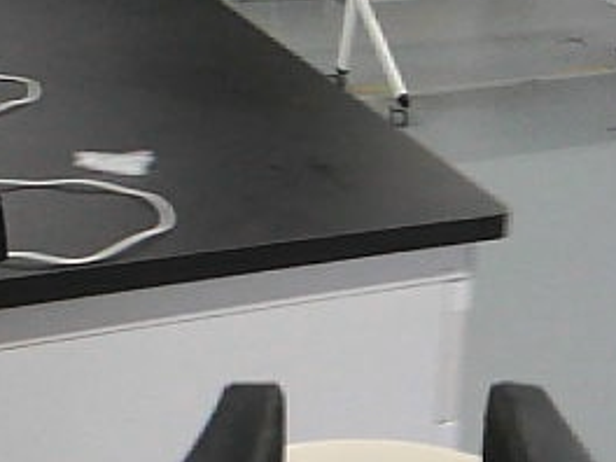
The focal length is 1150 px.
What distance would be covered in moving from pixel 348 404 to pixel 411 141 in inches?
12.22

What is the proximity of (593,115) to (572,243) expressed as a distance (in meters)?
1.11

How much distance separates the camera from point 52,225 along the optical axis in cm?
97.0

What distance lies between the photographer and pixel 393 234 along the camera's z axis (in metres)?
0.98

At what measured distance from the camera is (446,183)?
3.522 ft

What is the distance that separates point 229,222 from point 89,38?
2.199ft

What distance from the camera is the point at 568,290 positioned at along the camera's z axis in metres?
2.55

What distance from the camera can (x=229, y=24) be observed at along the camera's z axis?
164.8 centimetres

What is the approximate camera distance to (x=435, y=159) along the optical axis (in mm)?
1130

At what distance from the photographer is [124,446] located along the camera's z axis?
982mm

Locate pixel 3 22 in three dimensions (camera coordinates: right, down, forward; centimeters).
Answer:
(-42.3, -29.2, 163.1)

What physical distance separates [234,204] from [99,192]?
0.12m

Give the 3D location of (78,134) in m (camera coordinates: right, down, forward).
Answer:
(-0.233, -0.099, 1.189)

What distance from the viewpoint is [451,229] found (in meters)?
0.99

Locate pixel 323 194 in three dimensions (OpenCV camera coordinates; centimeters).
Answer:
(1.4, -3.3, 104.6)

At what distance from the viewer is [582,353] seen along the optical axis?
7.599ft

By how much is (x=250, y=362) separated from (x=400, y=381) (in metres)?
0.14

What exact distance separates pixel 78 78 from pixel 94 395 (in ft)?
1.77
